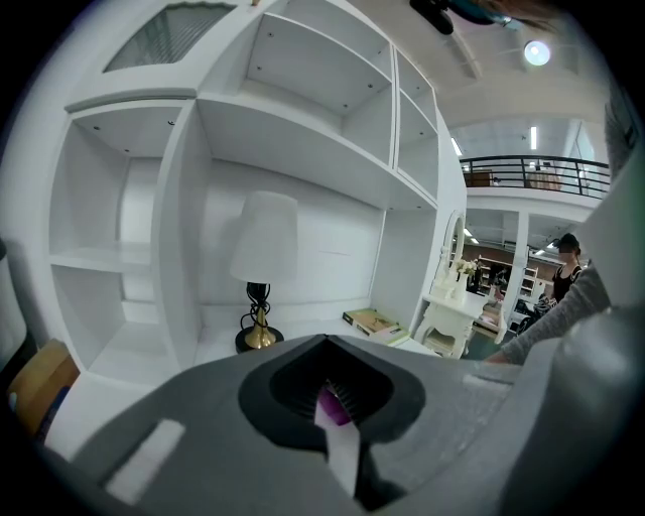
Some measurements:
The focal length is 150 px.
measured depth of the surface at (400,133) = 47.7 centimetres.
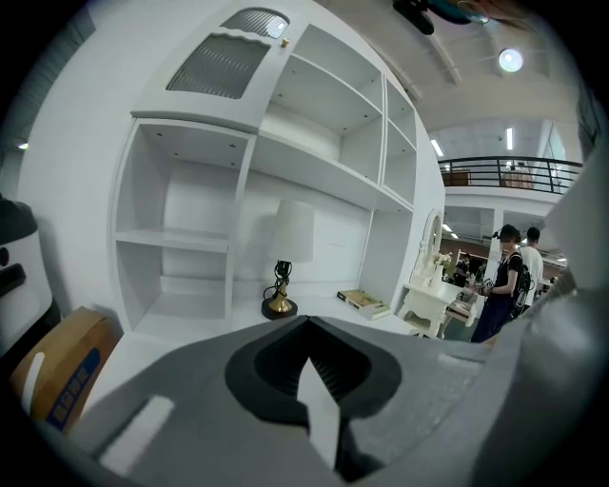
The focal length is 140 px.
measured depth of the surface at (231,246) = 27.3 centimetres.
